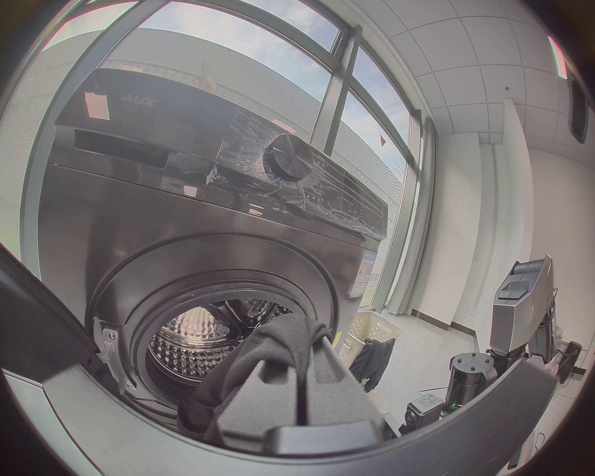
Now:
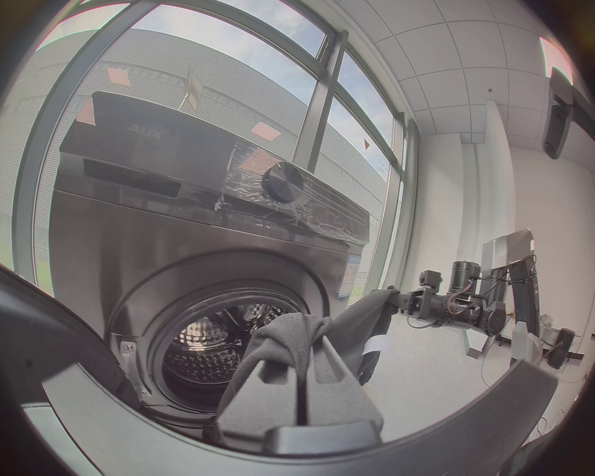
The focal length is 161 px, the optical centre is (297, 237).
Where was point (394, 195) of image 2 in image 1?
[410, 195]
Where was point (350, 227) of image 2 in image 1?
[366, 217]
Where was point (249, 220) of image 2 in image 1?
[248, 199]
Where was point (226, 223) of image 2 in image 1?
[220, 200]
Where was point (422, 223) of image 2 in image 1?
[438, 225]
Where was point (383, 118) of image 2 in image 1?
[399, 117]
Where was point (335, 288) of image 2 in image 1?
[346, 287]
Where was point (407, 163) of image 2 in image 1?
[424, 162]
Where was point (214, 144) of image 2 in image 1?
[213, 113]
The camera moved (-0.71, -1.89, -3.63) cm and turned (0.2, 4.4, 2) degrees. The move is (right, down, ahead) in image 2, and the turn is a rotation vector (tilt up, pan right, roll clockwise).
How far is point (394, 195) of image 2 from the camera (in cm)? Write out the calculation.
Same point in image 1: (410, 195)
Lens distortion: too large to triangulate
Estimated depth ≈ 188.0 cm
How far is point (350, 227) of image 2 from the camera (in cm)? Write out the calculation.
Same point in image 1: (366, 217)
Lens distortion: small
Corrected for the turn = (366, 217) rotated by (-0.2, -4.4, -2) degrees = (351, 216)
Disparity in y = 216 − 227 = -11 px
Pixels from centre = 216 − 237 = -21 px
Depth = (focal length × move down − pixels from centre × move ahead) ÷ disparity = (161 × (-1.89) − (-21) × (-3.63)) ÷ (-11) = (-304.29 − 76.23) ÷ (-11) = -380.52 ÷ (-11) = 34.6 cm
